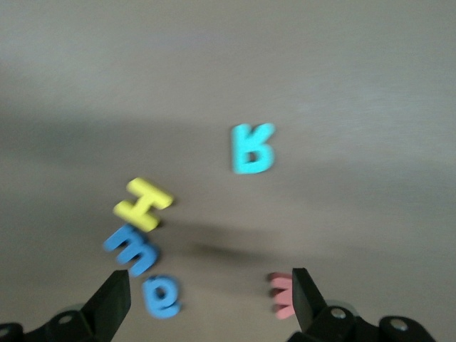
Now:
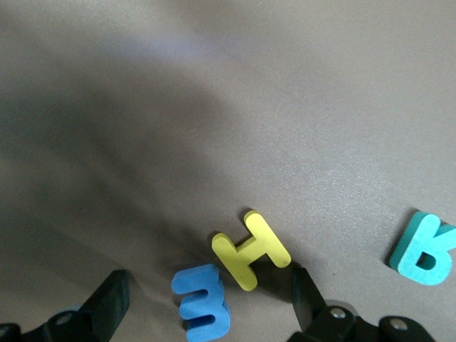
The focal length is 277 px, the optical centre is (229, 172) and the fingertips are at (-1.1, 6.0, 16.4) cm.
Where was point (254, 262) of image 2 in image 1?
[149, 209]
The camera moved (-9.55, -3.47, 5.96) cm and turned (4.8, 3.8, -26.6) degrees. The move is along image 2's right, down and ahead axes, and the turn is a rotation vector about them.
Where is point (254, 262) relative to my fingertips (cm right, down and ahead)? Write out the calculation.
Match in image 1: (149, 209)
Lens distortion: small
Without the rotation = (149, 209) rotated by (-4.8, -3.8, 26.6) degrees = (115, 188)
Parallax in x = 115 - 254 = -139 px
Pixels from centre = 115 - 229 = -114 px
Depth = (focal length * move right - pixels from centre * move ahead) / parallax = (277 * (-9.55) - (-114) * 5.96) / (-139) = (-2645.35 - (-679.44)) / (-139) = -1965.91 / (-139) = 14.1 cm
Right of the camera = (x - centre x) * depth / focal length = (254 - 229) * 14.1 / 277 = 1.3 cm
Down from the camera = (y - centre y) * depth / focal length = (262 - 172) * 14.1 / 277 = 4.6 cm
Offset = (right, down, depth) - fingertips = (1.3, 4.6, 14.1) - (-1.1, 6.0, 16.4) = (2.4, -1.4, -2.3) cm
If I closed now, would that point be between the fingertips? maybe
